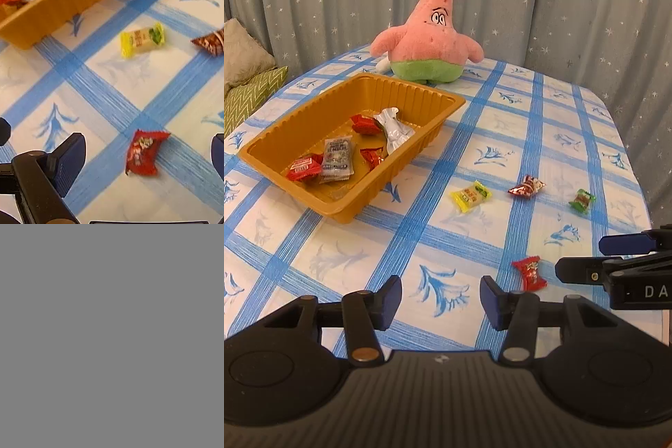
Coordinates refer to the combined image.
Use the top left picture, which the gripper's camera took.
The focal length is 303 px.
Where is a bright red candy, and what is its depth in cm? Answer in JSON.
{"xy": [145, 152], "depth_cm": 21.8}
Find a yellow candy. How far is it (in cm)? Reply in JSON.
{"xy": [142, 40], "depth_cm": 29.2}
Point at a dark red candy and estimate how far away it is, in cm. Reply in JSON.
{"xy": [222, 37], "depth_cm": 26.4}
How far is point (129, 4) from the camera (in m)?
0.35
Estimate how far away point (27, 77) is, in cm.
31.8
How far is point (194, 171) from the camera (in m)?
0.21
